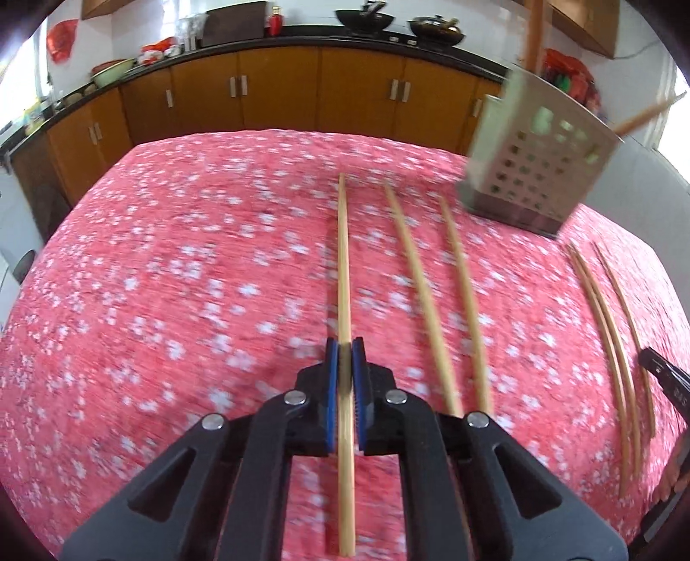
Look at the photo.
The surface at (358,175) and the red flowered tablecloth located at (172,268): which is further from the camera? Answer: I think the surface at (358,175).
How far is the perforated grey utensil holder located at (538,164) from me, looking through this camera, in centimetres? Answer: Close to 16.7 centimetres.
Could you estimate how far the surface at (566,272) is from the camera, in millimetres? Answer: Around 194 millimetres.
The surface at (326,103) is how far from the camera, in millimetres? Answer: Somewhere near 1066 millimetres.
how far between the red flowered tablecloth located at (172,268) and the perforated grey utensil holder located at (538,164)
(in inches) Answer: ~11.8 inches
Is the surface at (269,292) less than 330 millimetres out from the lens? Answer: Yes
